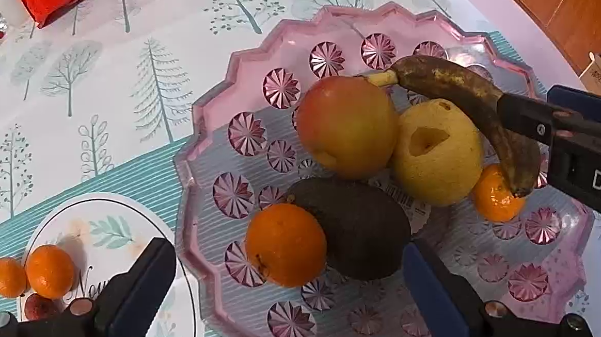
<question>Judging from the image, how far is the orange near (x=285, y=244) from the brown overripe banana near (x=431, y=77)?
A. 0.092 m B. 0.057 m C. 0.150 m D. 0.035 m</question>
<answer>C</answer>
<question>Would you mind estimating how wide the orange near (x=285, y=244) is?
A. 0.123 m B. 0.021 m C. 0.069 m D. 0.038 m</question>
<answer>D</answer>
